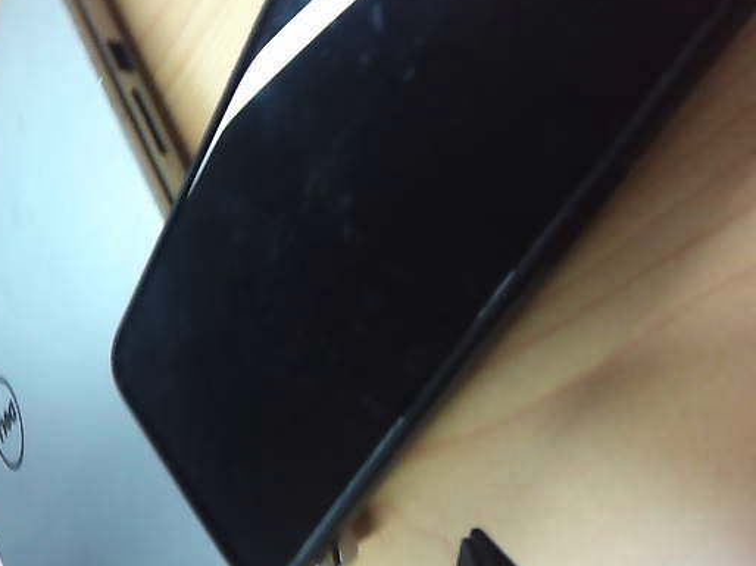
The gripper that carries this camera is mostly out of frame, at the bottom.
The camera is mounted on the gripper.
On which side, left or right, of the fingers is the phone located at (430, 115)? Hmm, right.
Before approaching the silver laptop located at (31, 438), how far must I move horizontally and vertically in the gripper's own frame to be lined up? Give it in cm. The gripper should go 10.2 centimetres to the left and 11.4 centimetres down.
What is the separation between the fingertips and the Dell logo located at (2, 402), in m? About 0.236 metres straight-line.
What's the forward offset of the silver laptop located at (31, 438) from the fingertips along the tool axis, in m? Roughly 0.140 metres.
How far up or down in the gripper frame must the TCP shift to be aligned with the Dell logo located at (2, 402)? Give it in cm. In the end effector's frame, the vertical correction needed to align with the Dell logo located at (2, 402) is 11.5 centimetres down.
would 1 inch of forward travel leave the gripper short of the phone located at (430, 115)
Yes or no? Yes.
